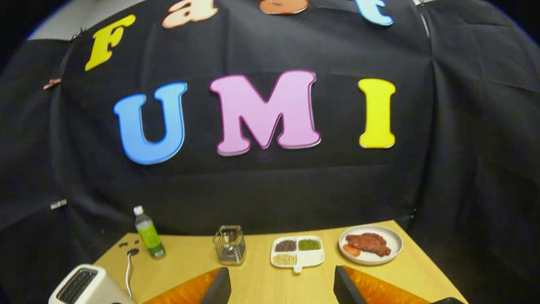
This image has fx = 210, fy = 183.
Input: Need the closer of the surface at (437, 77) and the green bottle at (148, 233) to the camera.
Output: The green bottle at (148, 233)
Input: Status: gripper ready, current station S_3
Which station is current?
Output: The current station is S_3.
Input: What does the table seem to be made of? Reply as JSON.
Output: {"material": "wood"}
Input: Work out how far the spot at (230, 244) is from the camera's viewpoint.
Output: ~21.5 in
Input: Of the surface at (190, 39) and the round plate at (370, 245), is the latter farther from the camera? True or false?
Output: False
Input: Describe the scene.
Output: A light wooden table stands in front of a black fabric backdrop decorated with large colourful letters. On the table are a bottle, a clear container, a divided white dish and a plate of food, with a white appliance at the left. Two orange and black gripper fingers reach in from the bottom edge.
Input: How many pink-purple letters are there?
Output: Just one.
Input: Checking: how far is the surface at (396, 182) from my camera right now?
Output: ~30.3 in
